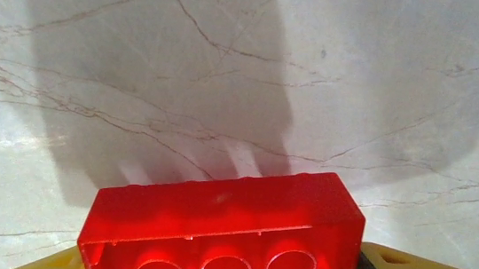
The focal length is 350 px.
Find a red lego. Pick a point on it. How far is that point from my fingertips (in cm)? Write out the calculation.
Where the fingertips would meet: at (227, 264), depth ≈ 9.3 cm
Red lego: at (248, 247), depth ≈ 8.4 cm
Forward = object depth − fingertip depth = 8.4 − 9.3 = -0.9 cm
Right of the fingertips ≈ 0.5 cm
Down from the fingertips ≈ -0.7 cm
Total distance = √(forward² + right² + down²) = √((-0.9)² + 0.5² + (-0.7)²) = 1.2 cm
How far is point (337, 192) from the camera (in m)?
0.088
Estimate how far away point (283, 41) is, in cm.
8.8
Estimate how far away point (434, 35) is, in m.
0.090
